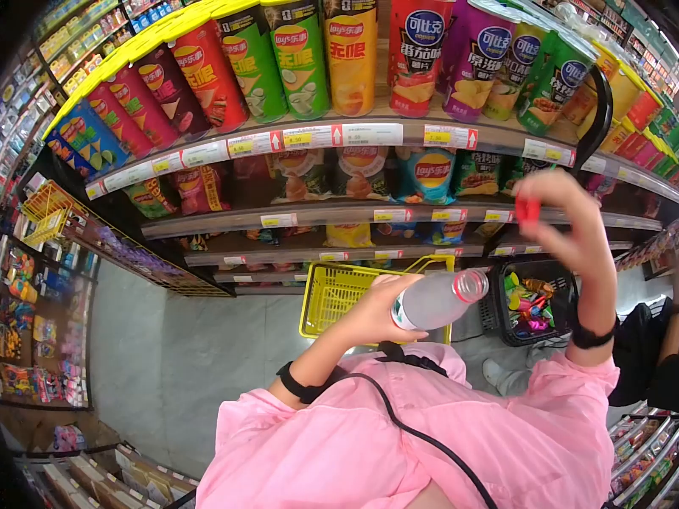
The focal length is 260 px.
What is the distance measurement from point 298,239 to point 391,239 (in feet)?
1.043

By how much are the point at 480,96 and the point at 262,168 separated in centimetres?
51.6

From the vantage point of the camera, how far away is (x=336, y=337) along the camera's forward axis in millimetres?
334

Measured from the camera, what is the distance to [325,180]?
1.972 ft

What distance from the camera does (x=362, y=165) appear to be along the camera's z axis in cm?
53.5

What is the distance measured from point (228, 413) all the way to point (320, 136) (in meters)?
0.440

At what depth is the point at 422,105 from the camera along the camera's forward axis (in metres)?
0.338

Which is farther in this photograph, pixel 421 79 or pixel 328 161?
pixel 328 161

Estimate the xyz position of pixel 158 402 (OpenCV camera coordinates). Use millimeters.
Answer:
(-1286, 1012, 1277)

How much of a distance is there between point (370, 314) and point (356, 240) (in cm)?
52.8

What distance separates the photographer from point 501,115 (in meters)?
0.347

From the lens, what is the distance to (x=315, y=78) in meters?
0.299

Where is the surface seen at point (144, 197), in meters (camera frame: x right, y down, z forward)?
(-0.540, -0.157, 0.558)

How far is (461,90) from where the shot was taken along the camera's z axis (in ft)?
0.992

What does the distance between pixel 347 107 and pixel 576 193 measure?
32.2 centimetres

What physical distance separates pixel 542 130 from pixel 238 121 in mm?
541

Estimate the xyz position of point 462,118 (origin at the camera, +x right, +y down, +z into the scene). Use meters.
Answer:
(0.197, -0.225, 0.350)

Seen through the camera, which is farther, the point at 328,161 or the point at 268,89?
the point at 328,161

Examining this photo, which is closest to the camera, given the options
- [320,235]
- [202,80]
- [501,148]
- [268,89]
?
[202,80]

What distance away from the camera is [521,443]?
14.5 cm

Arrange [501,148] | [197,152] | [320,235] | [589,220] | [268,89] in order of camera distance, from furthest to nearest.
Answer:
[320,235] > [501,148] > [197,152] > [268,89] > [589,220]

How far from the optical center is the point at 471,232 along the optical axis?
824 mm

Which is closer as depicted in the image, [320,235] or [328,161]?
[328,161]
